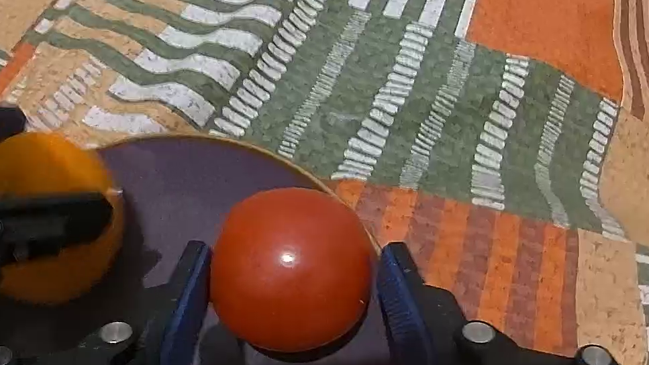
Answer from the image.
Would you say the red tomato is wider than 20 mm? Yep.
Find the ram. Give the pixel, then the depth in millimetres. This photo doesn't show any ram.
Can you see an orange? Yep.
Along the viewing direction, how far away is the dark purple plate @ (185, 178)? Around 161 mm.
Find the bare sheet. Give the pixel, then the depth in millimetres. I can't spot any bare sheet.
